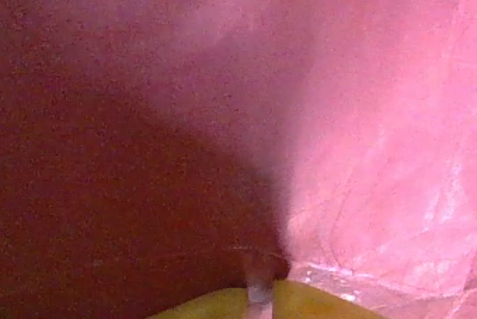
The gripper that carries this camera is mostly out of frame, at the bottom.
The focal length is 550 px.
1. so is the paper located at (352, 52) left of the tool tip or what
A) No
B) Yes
A
